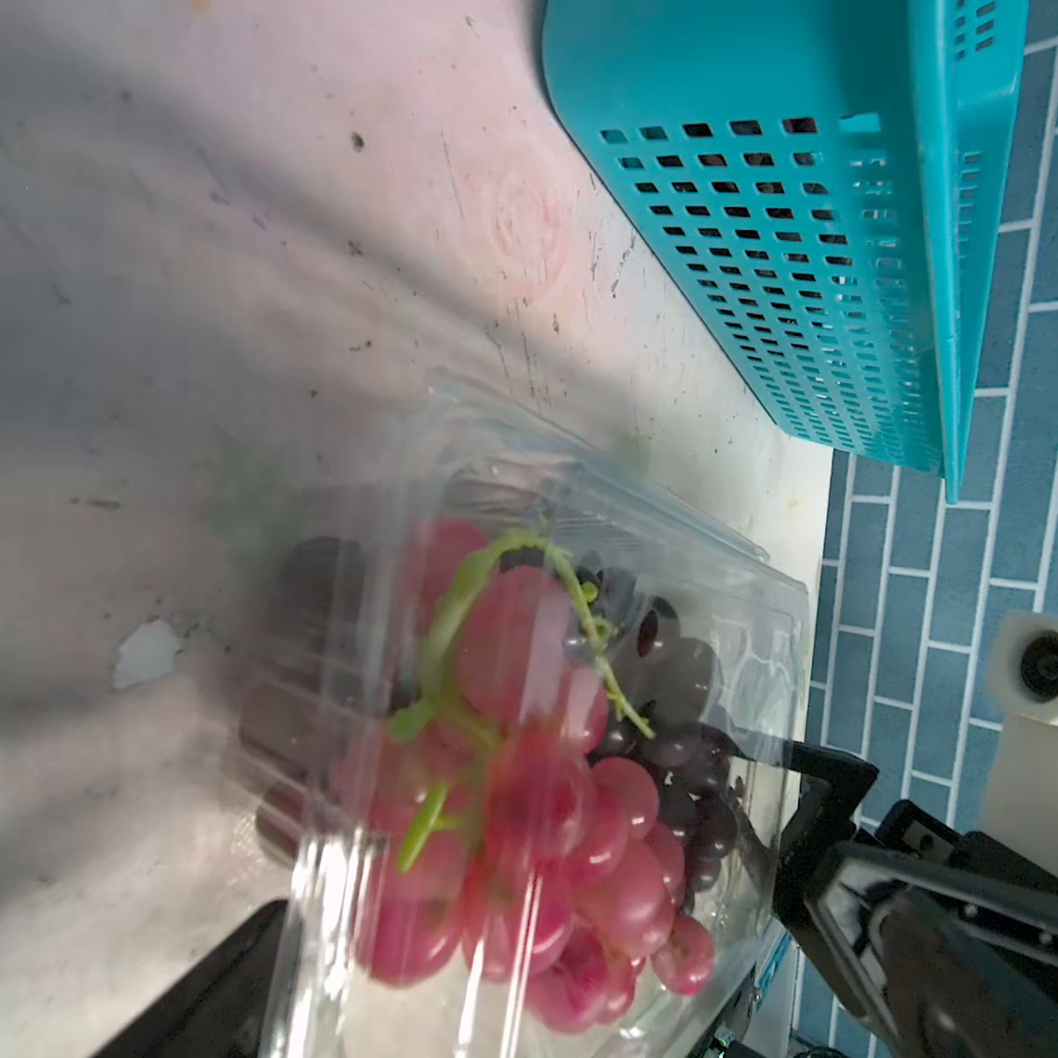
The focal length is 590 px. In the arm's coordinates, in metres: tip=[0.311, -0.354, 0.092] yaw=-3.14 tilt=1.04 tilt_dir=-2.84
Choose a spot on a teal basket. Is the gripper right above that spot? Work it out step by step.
Teal basket: at (791, 134)
Going straight down, the gripper lands at: (310, 765)
Gap right in the image ~ 0.089 m
Gap up in the image ~ 0.133 m
Image right, in the arm's axes = (cos(yaw), sin(yaw)) = (cos(-3.14), sin(-3.14)) = (-1.000, -0.002)
Image up, in the arm's axes = (-sin(yaw), cos(yaw)) = (0.002, -1.000)
Move = gap right * image right + gap up * image up = 0.089 * (-1.000, -0.002) + 0.133 * (0.002, -1.000) = (-0.089, -0.133) m
Target = tip + move = (0.311, -0.354) + (-0.089, -0.133) = (0.222, -0.487) m
Length of the move = sqrt((-0.089)**2 + (-0.133)**2) = 0.160 m
Lined up (within 0.02 m)? 0.160 >= 0.02, so no
